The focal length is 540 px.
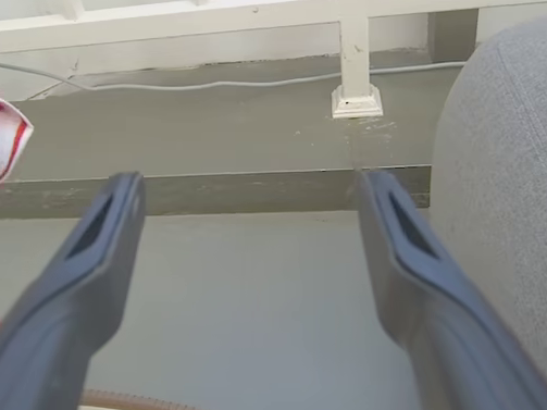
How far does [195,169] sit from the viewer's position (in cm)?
73.0

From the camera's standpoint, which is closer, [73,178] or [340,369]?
[340,369]

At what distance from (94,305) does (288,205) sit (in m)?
0.657

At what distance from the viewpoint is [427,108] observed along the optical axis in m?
0.770

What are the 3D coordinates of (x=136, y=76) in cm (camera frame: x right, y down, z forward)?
(-25.6, -23.8, 96.1)

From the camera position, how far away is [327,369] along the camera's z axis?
57.7 cm

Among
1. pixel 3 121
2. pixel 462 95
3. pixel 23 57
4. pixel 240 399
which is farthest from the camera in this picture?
pixel 23 57

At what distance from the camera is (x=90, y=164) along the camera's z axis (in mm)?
767

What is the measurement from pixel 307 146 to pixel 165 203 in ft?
0.708

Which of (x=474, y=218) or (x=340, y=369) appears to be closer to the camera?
(x=474, y=218)

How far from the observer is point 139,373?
23.49 inches

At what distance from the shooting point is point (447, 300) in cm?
8.1

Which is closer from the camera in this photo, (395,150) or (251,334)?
(251,334)

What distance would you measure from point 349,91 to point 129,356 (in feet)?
1.494

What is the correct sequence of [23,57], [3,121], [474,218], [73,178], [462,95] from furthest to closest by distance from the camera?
1. [23,57]
2. [73,178]
3. [462,95]
4. [474,218]
5. [3,121]

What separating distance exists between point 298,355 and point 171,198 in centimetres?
28.6

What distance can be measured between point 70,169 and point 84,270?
0.739 metres

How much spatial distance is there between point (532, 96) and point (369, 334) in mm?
334

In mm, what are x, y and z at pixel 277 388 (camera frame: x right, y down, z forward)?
(3, 186, 567)

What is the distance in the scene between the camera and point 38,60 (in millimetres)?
937

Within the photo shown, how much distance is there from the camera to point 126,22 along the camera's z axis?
70.5 centimetres

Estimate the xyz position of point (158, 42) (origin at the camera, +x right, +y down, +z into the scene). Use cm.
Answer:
(-22.1, -30.9, 98.4)

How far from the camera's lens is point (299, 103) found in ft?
2.692
